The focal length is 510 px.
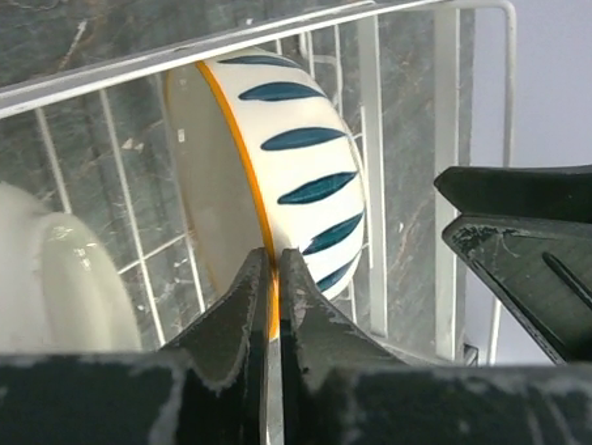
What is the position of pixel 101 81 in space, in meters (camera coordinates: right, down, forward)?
(-0.050, -0.036, 0.127)

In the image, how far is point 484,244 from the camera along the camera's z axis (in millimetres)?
193

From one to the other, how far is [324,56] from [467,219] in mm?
217

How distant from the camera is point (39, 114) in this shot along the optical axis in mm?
203

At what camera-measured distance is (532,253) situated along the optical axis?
19.1 cm

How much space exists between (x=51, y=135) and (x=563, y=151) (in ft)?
1.92

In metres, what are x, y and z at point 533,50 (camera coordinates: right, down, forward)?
(0.277, -0.200, 0.587)

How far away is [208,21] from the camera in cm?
28.0

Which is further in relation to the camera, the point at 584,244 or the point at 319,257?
the point at 584,244

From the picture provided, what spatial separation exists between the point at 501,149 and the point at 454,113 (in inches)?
14.74

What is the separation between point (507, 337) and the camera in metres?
0.78

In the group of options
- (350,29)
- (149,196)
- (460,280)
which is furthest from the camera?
(460,280)

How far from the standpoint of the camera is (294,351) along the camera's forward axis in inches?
3.10

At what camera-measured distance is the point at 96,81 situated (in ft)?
0.41

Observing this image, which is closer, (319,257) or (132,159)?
(319,257)

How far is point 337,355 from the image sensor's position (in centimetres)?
7.6

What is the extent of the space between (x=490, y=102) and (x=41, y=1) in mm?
545

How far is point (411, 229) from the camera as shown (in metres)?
0.55

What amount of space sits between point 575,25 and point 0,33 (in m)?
0.57

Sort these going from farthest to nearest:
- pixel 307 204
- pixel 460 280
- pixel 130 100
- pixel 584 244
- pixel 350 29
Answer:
pixel 460 280
pixel 350 29
pixel 130 100
pixel 584 244
pixel 307 204

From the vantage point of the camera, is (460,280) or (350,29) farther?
(460,280)

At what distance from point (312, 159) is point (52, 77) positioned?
0.453 ft

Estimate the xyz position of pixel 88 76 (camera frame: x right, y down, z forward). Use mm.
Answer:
(-56, -39, 133)
